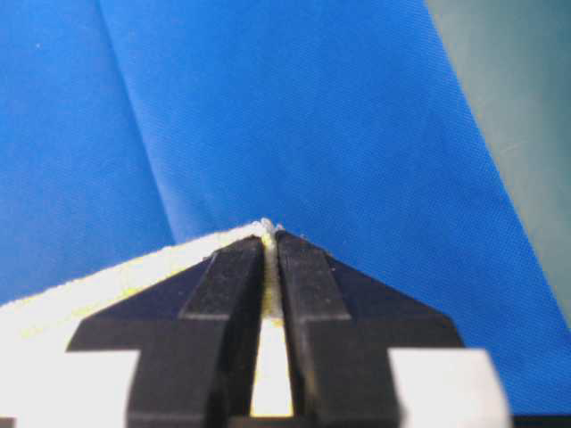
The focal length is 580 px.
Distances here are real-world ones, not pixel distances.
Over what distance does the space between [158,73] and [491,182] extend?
16.3 cm

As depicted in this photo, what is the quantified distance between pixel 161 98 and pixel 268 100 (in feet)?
0.16

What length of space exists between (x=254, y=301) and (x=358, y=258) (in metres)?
0.15

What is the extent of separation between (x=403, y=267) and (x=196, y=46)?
0.465 feet

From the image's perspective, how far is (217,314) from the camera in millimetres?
88

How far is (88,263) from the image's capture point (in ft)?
0.81

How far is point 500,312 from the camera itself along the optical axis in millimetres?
257

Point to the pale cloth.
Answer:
[117,272]

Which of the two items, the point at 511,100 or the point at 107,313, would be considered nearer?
the point at 107,313

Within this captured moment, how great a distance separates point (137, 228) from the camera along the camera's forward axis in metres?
0.25

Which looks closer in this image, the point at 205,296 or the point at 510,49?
the point at 205,296

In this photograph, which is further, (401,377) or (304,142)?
(304,142)

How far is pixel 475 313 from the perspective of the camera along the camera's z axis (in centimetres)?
25.6

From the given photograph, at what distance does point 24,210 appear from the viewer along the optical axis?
251mm

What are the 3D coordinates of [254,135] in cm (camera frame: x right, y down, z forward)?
(-1.3, -4.0, 26.7)

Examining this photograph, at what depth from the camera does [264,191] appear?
26.1cm

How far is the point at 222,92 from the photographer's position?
0.888 feet

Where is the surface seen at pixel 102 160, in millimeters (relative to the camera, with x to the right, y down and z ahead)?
(-80, -27, 259)
